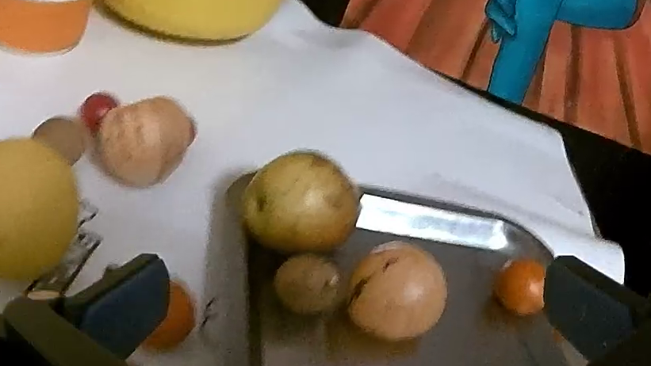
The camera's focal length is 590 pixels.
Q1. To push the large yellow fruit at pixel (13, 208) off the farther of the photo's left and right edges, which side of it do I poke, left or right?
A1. Left

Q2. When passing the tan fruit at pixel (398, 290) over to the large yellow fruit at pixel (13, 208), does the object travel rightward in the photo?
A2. No

